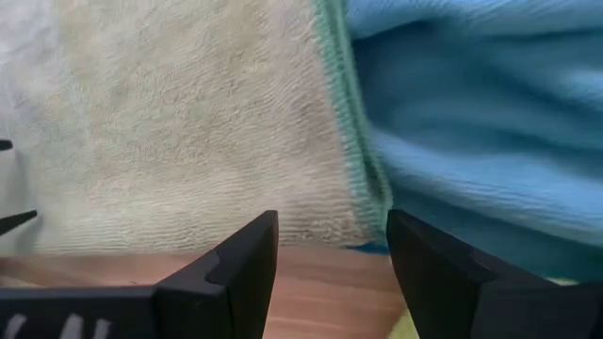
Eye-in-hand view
| the surface at x=149, y=24 depth (from camera) | 165 millimetres |
| the crumpled sky-blue towel at x=471, y=113 distance from viewpoint | 102 millimetres |
| the surface at x=489, y=89 z distance from camera | 99 millimetres |
| farther from camera (the surface at x=269, y=226 vs the surface at x=109, y=128) | The surface at x=109, y=128 |
| closer to viewer the surface at x=416, y=305 vs the surface at x=6, y=154 | The surface at x=416, y=305 |
